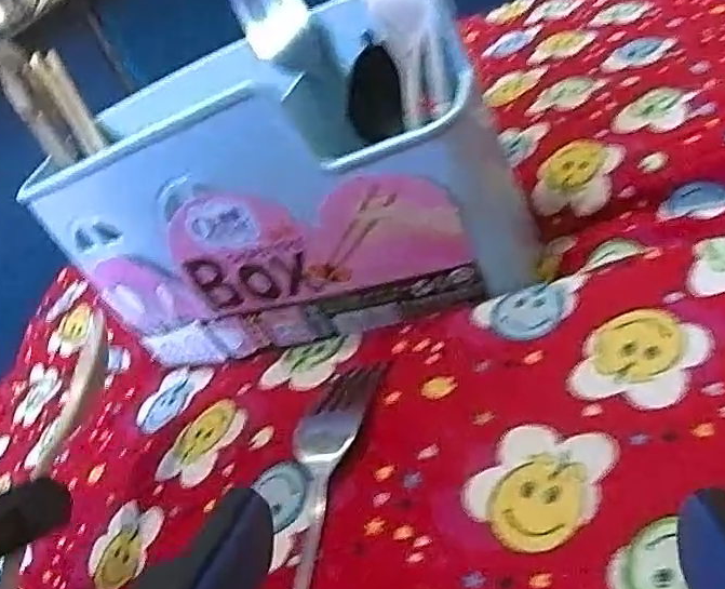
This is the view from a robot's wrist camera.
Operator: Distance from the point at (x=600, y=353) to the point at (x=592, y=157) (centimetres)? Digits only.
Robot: 11.1
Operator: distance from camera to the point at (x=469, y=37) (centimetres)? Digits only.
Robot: 44.9
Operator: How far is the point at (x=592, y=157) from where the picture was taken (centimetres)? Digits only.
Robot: 26.0
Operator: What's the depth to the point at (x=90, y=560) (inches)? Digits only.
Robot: 9.1
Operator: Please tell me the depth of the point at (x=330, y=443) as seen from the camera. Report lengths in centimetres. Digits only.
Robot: 19.7
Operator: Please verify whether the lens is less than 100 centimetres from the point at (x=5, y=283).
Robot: Yes.
